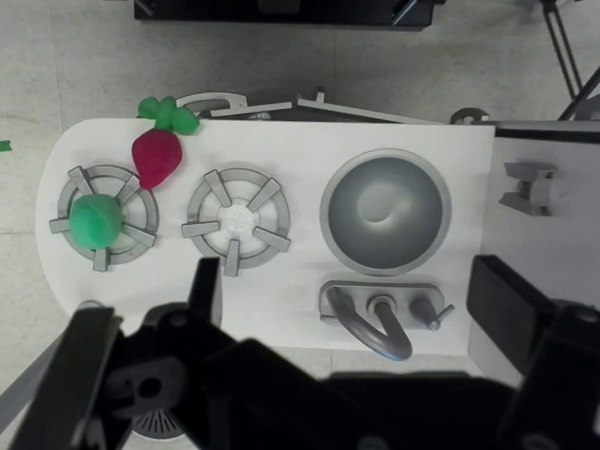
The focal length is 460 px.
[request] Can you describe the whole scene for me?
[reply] A white toy kitchen counter is seen from above, with two grey burners on the left and a round grey sink with a faucet on the right. A green rounded object sits on the left burner, and a magenta toy vegetable with green leaves lies beside it. Dark gripper parts show along the bottom of the view, and a pale floor is visible around the counter.
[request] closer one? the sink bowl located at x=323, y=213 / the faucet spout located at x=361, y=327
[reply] The faucet spout
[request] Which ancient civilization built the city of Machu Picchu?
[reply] The Inca civilization built Machu Picchu in the 15th century.
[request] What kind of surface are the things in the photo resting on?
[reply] A white toy kitchen countertop.
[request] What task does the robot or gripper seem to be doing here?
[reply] It seems to be getting ready to pick up or move toy items on a play kitchen.
